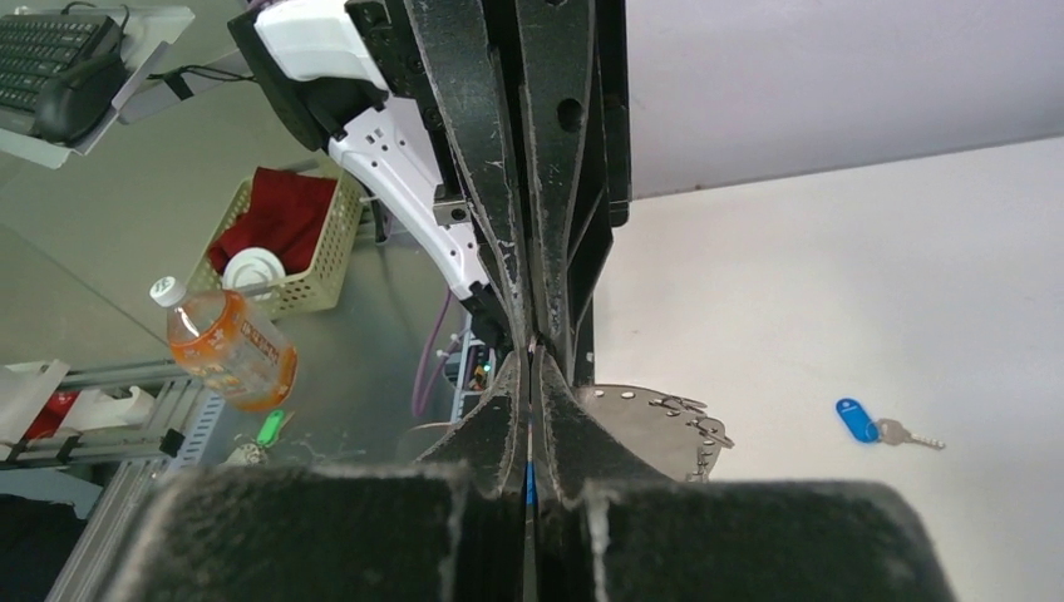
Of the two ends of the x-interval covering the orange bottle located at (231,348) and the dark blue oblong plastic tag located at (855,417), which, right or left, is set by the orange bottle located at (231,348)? Left
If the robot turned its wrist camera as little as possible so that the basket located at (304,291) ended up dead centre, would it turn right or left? Left
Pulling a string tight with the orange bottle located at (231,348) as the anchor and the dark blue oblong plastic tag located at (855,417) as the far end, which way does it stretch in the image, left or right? Right
